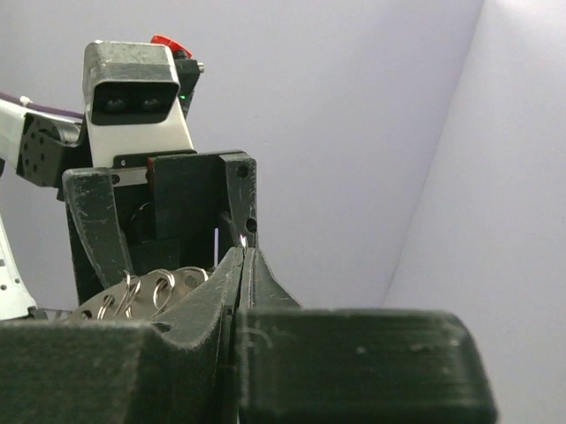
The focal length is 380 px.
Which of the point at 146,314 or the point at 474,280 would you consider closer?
the point at 146,314

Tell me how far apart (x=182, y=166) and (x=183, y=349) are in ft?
0.598

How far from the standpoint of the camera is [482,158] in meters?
0.808

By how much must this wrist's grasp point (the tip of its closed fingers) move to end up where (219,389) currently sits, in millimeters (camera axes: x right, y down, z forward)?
(3, 11, -86)

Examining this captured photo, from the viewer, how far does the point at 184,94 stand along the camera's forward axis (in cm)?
21.1

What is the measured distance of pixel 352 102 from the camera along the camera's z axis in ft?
2.667

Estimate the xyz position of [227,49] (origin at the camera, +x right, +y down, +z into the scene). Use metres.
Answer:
(-0.102, -0.296, 0.692)

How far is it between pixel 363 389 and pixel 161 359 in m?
0.021

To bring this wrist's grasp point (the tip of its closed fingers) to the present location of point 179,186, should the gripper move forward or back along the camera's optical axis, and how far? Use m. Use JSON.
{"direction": "forward", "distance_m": 0.071}

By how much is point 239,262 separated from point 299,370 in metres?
0.094

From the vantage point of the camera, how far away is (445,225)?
0.859m

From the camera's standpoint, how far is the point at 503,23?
82.0 centimetres

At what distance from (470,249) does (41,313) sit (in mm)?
752

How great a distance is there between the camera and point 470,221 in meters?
0.803

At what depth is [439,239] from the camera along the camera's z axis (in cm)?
86.5

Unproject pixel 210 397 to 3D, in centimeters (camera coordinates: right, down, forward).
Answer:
(-1.2, 3.0, 6.0)

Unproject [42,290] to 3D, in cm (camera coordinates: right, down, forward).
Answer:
(-45.5, 14.8, 69.5)

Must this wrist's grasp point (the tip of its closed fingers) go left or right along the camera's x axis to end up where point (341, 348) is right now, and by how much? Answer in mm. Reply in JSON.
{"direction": "right", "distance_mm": 19}

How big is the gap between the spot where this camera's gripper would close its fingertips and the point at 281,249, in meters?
0.692

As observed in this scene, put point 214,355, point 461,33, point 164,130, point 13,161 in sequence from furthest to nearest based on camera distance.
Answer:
point 461,33 → point 13,161 → point 164,130 → point 214,355

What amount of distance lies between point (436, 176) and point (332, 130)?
0.287m

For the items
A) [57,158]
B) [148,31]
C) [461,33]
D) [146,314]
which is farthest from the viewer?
[461,33]

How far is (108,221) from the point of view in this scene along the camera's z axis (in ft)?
0.610

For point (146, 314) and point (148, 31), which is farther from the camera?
point (148, 31)

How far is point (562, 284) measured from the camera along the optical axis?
630 millimetres

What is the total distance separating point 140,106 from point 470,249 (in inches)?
29.92

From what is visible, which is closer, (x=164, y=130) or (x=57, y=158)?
(x=164, y=130)
